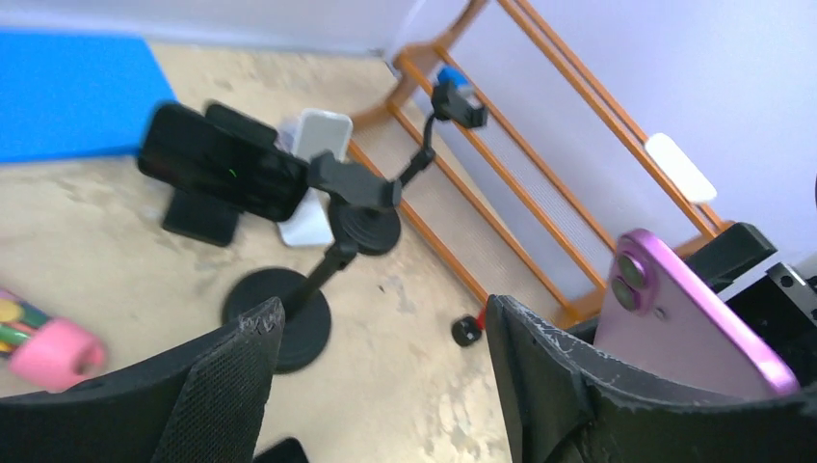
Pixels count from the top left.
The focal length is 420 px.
From the end effector fingertips to the purple phone at pixel (671, 330) it is 10 cm.
